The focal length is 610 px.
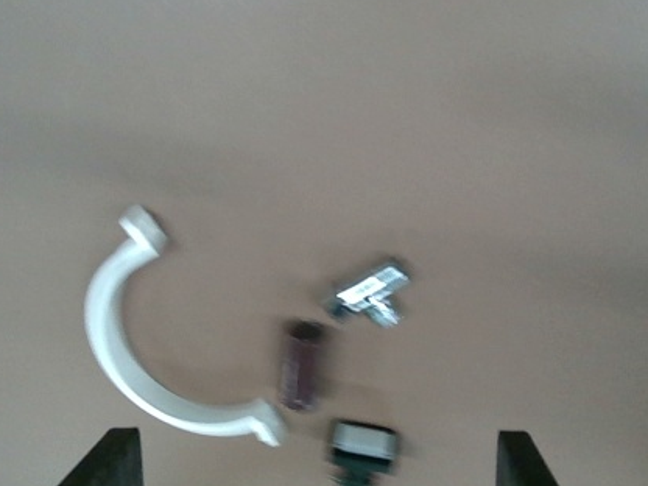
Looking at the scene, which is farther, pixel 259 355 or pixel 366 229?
pixel 259 355

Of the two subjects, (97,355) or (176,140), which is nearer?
(176,140)

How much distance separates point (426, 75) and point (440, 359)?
0.203 meters

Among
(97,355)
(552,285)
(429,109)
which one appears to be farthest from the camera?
(97,355)

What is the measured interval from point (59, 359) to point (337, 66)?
32.1 centimetres

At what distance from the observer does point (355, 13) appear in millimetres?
364

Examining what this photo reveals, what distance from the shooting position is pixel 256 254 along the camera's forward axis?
0.433m

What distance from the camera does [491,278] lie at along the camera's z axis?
41.2cm

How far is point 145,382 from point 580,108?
1.222 feet

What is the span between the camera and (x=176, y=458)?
51.3 cm

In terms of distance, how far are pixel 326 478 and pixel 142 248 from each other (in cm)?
23.9

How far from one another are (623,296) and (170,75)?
1.108 feet

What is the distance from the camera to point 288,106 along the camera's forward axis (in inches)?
15.40

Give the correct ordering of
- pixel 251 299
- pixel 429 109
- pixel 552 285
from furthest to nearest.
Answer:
pixel 251 299 > pixel 552 285 > pixel 429 109

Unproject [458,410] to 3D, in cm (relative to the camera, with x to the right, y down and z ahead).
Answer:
(10.2, 12.7, 45.4)

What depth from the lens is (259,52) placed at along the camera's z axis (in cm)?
38.2

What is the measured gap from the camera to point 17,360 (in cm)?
50.1

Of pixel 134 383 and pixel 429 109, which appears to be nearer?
pixel 429 109

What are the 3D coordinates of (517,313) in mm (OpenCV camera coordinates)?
(137, 50, 419)

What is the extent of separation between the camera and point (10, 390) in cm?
51.4

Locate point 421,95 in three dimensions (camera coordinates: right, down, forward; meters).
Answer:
(0.061, -0.093, 0.376)

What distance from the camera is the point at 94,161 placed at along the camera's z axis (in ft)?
1.399

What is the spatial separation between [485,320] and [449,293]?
1.29 inches
